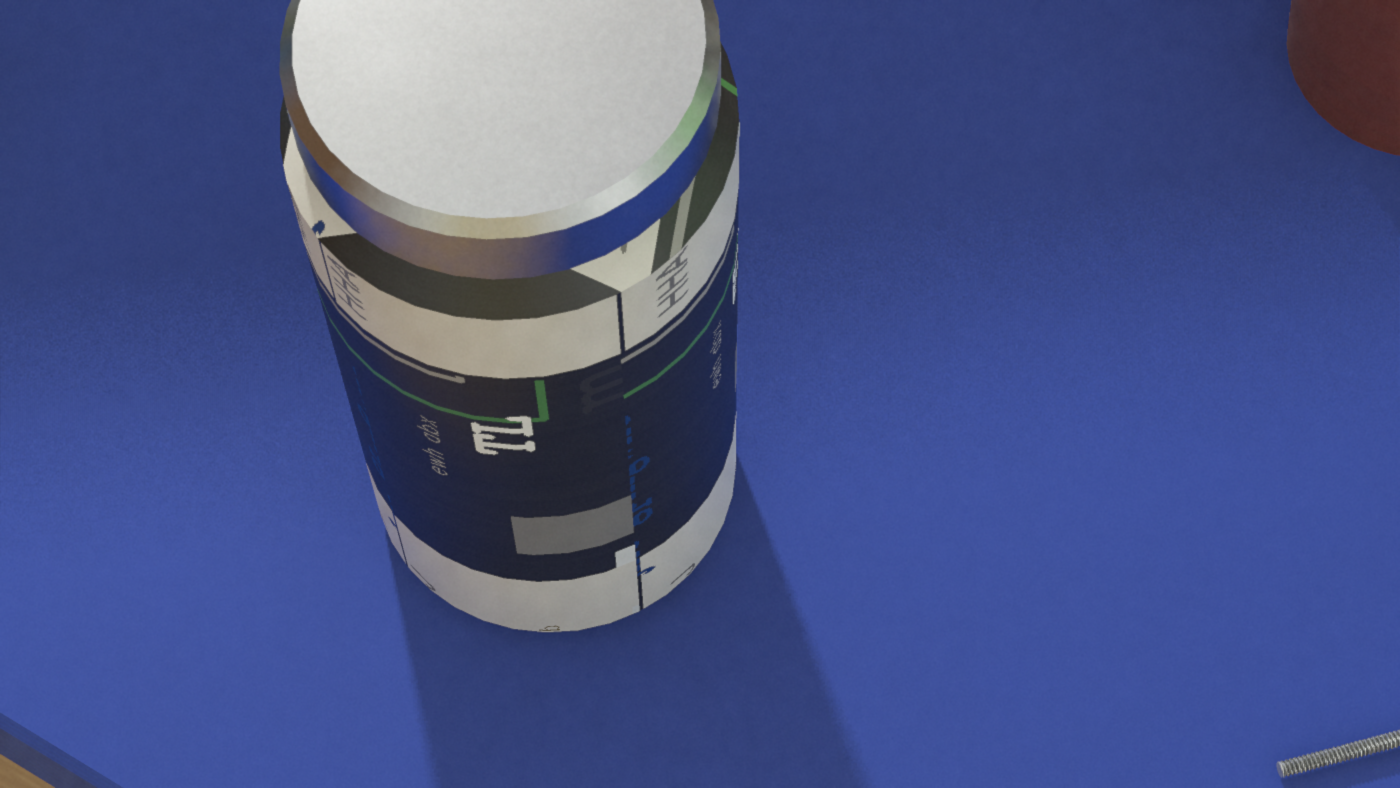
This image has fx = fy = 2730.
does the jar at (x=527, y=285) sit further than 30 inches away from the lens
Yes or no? No.
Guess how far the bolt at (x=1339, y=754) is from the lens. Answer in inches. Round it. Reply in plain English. The depth is 18 inches.
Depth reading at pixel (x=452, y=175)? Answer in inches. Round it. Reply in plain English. Around 14 inches.
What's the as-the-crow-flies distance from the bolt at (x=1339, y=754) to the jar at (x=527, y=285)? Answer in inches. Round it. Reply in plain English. approx 7 inches
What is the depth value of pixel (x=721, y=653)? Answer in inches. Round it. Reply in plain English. The camera is 19 inches from pixel (x=721, y=653).
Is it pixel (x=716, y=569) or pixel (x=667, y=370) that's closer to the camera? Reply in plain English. Looks like pixel (x=667, y=370).
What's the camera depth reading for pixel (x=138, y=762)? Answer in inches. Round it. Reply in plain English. 19 inches from the camera.
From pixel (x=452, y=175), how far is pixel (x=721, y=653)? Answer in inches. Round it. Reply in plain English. ~6 inches
